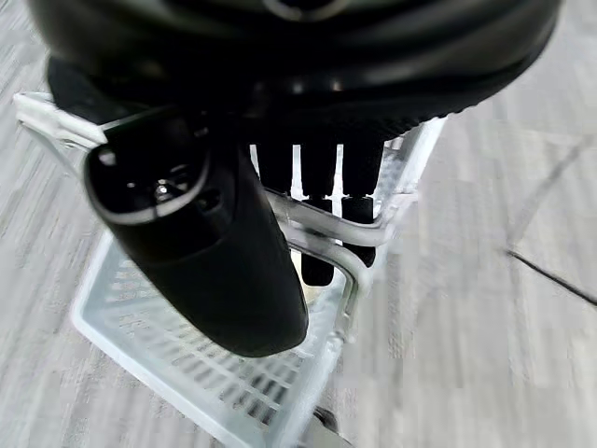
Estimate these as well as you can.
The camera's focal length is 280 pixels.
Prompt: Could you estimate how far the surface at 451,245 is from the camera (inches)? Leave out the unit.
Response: 26.8

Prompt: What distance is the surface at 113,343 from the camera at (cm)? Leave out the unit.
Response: 28.0

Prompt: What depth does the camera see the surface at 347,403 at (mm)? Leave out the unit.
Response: 555

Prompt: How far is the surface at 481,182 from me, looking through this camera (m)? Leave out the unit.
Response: 0.753

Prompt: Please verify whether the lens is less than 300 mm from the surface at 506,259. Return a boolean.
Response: false

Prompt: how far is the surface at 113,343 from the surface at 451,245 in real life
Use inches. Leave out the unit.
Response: 27.1

